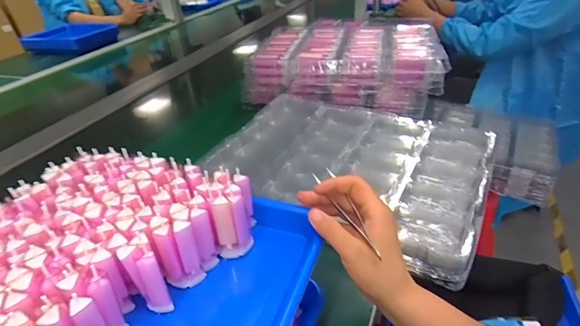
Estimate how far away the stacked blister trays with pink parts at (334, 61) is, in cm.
82.2
